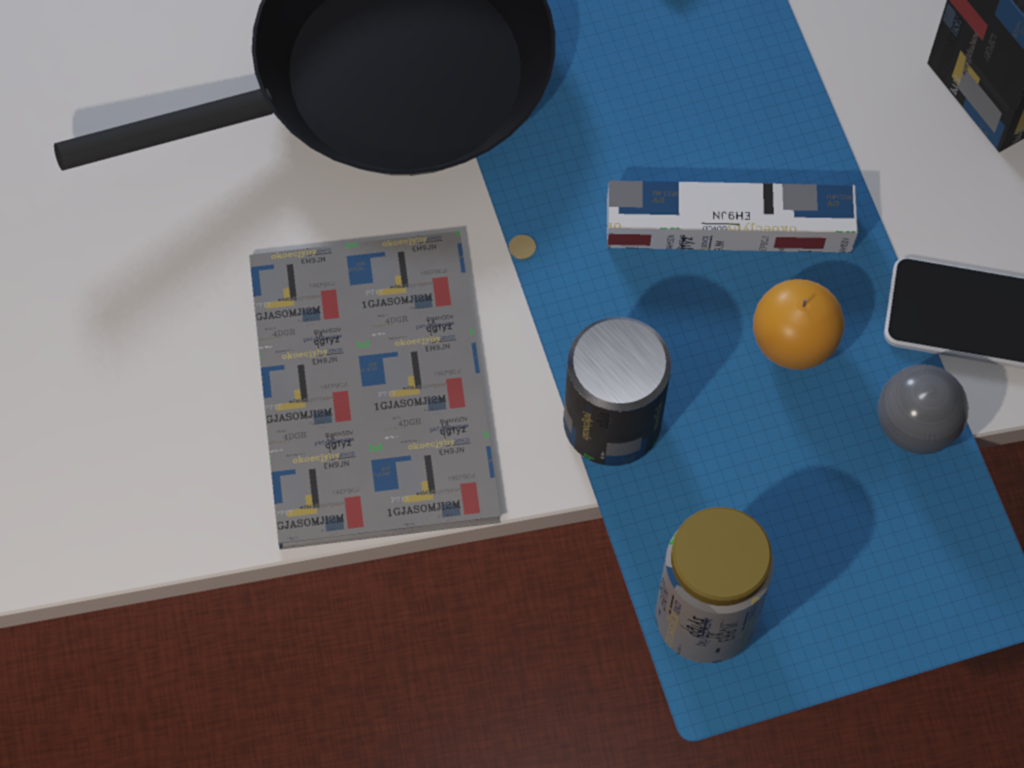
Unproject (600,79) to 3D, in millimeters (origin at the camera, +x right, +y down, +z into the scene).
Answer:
(71, -245, 1964)

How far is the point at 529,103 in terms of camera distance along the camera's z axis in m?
1.91

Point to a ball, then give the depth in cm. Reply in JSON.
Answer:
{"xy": [923, 409], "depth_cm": 177.7}

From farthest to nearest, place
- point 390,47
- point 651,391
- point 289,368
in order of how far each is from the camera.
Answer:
point 390,47, point 289,368, point 651,391

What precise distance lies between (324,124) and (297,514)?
1.102 feet

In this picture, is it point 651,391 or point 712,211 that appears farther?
point 712,211

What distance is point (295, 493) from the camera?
179.9cm

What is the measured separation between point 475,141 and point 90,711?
77.4 centimetres

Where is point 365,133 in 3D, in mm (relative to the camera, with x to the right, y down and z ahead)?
(-116, -199, 1936)

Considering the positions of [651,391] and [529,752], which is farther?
[529,752]

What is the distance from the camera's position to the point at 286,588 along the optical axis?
2.43m

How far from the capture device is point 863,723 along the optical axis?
237.8 centimetres

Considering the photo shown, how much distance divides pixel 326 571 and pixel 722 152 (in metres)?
0.71

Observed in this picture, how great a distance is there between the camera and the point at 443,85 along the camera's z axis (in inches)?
76.98

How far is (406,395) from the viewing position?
6.013ft

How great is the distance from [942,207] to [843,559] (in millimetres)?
311

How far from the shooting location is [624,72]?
6.454ft

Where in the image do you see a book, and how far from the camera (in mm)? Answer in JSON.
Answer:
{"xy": [372, 390], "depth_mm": 1834}

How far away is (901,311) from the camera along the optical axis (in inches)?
73.68
